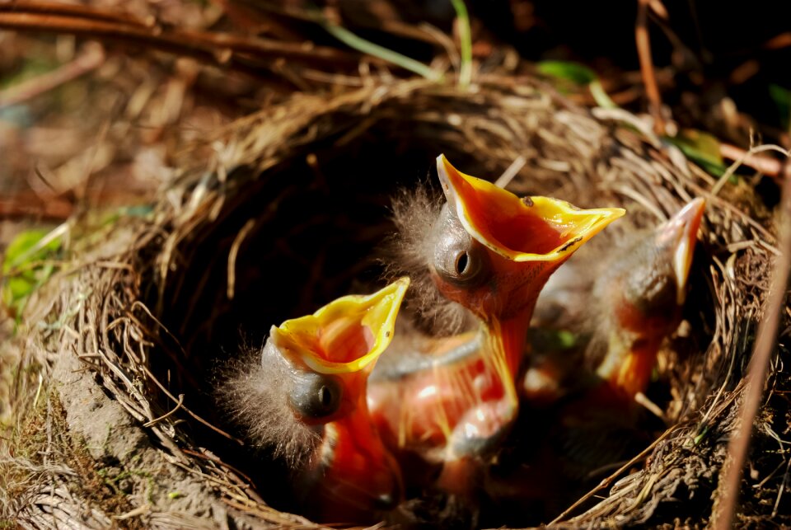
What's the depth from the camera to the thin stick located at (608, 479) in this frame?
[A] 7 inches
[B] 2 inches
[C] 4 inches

[A] 7 inches

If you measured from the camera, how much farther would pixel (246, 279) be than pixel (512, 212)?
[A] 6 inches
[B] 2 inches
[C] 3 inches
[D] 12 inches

[B] 2 inches

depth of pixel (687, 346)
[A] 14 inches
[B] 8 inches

[B] 8 inches

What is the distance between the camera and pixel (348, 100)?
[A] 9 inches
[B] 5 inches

[A] 9 inches

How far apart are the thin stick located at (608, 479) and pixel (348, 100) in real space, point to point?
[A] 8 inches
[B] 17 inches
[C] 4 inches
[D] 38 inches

[C] 4 inches

